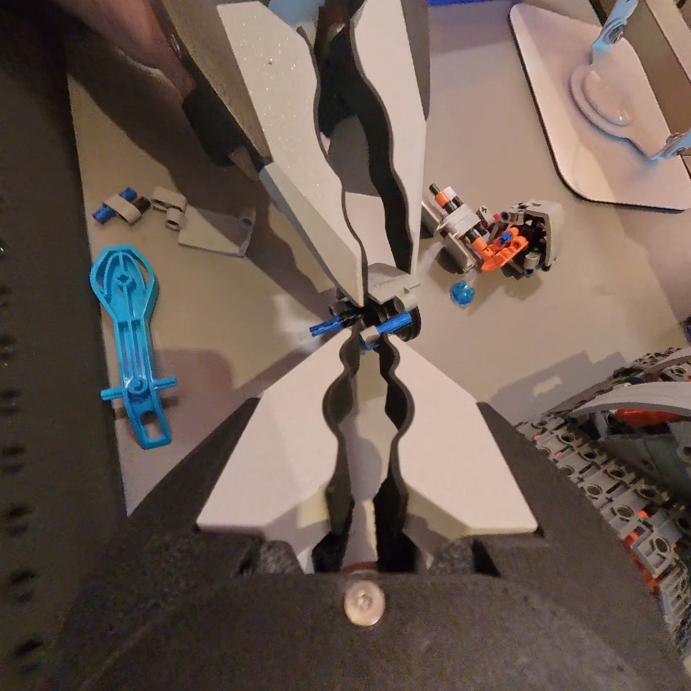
### Judging from the image, how far is the surface at (305, 140) from the surface at (577, 115)?
32.8 centimetres

### Quick one: depth of the surface at (104, 448)?
14.7 centimetres

### How far from the camera would you say the surface at (577, 115) is?
31.5 centimetres

### I'd like to know which is nearer the camera: the surface at (204, 501) or the surface at (102, 207).
the surface at (204, 501)

### Please report the distance between the lens and the surface at (188, 24).
10.5 centimetres

### Is the surface at (127, 261) nearer than 40 centimetres to the camera or not?
yes

